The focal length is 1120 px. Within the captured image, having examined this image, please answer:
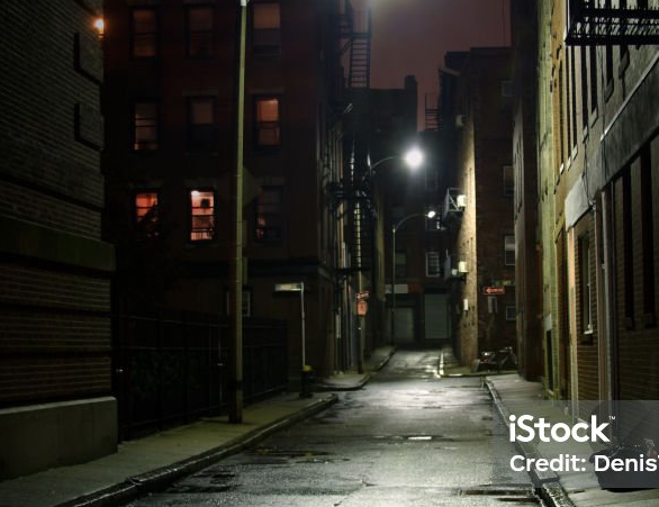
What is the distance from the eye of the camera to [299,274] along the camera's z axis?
1644 inches

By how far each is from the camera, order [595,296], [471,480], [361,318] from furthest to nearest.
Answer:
[361,318] > [595,296] > [471,480]

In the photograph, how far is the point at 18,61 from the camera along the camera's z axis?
46.9 ft

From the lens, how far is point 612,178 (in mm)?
15490

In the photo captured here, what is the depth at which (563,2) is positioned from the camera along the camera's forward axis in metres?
20.2

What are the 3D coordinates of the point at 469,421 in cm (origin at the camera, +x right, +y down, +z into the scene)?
(302, 362, 2391)

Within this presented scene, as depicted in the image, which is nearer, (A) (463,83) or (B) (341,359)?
(B) (341,359)

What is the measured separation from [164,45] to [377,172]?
120 feet

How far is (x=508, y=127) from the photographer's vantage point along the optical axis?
56.2 m

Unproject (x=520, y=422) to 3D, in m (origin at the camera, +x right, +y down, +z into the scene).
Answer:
(3.67, 3.25, 21.28)

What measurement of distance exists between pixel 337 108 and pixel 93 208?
33.0m

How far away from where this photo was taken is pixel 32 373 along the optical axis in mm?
14057

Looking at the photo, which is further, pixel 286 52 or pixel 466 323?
pixel 466 323

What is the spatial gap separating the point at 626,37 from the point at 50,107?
24.8 ft

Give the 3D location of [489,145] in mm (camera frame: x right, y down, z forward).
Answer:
(8051, -5417, 56003)

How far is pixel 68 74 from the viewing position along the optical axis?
15.7 meters

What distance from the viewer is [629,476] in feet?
39.9

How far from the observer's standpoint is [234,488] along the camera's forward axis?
13.5 meters

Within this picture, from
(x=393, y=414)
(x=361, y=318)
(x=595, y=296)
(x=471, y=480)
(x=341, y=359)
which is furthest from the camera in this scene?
(x=361, y=318)

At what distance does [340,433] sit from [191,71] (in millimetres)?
23684

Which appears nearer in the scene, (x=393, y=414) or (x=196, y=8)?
(x=393, y=414)

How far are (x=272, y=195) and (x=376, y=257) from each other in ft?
97.5

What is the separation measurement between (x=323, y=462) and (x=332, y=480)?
2.21 meters
